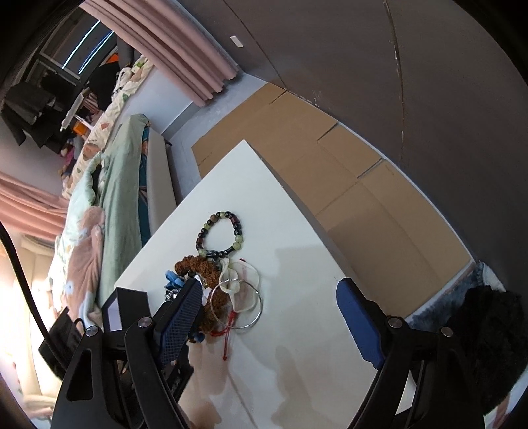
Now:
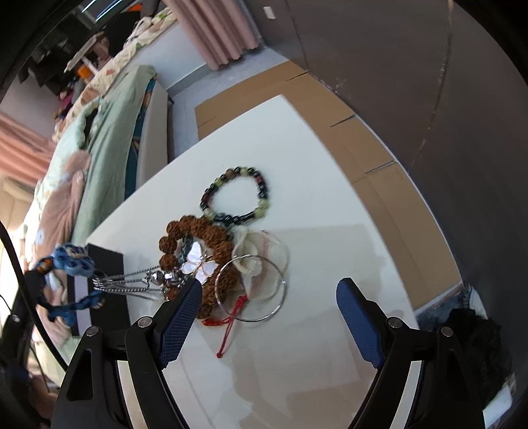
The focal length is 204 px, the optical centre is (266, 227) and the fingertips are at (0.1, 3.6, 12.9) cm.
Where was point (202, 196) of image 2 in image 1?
[197, 239]
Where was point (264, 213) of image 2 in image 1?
[241, 246]
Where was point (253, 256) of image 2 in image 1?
[234, 280]
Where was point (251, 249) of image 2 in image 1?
[234, 274]
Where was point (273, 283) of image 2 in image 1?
[252, 298]
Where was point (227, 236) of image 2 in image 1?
[217, 267]
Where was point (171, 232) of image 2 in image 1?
[178, 270]
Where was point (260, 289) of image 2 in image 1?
[244, 303]
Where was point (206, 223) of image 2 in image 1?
[200, 260]
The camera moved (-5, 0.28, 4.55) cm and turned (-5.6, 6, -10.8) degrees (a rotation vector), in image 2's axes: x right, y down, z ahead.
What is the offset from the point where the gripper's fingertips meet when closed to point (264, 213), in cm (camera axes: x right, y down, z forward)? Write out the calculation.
Match in image 1: (241, 246)
Lens distortion: small
With the camera's turn undone = (241, 246) rotated by (5.6, -6, 10.8) degrees = (218, 219)
Parallax in x = 218 - 264 = -46 px
Pixels from centre = 218 - 266 = -48 px
Depth = (focal length · move right - pixels from centre · move ahead) / parallax = (204 · (-5) - (-48) · 4.55) / (-46) = (-1020 - (-218.4)) / (-46) = -801.6 / (-46) = 17.4 cm
Right of the camera = (x - centre x) · depth / focal length = (264 - 266) · 17.4 / 204 = -0.2 cm
Down from the camera = (y - centre y) · depth / focal length = (213 - 227) · 17.4 / 204 = -1.2 cm
Offset = (right, down, depth) - fingertips = (-0.2, -1.2, 17.4) - (0.1, 3.6, 12.9) = (-0.3, -4.8, 4.5) cm
If I closed now, would that point be between the fingertips? no
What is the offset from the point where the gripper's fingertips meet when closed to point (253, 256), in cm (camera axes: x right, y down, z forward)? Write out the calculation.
Match in image 1: (234, 280)
Lens distortion: small
With the camera's turn undone = (234, 280) rotated by (5.6, -6, 10.8) degrees = (205, 251)
Parallax in x = 205 - 253 = -48 px
Pixels from centre = 205 - 266 = -61 px
Depth = (focal length · move right - pixels from centre · move ahead) / parallax = (204 · (-5) - (-61) · 4.55) / (-48) = (-1020 - (-277.55)) / (-48) = -742.45 / (-48) = 15.5 cm
Right of the camera = (x - centre x) · depth / focal length = (253 - 266) · 15.5 / 204 = -1.0 cm
Down from the camera = (y - centre y) · depth / focal length = (256 - 227) · 15.5 / 204 = 2.2 cm
Offset = (right, down, depth) - fingertips = (-1.0, 2.2, 15.5) - (0.1, 3.6, 12.9) = (-1.1, -1.4, 2.6) cm
If I closed now, would that point be between the fingertips? no
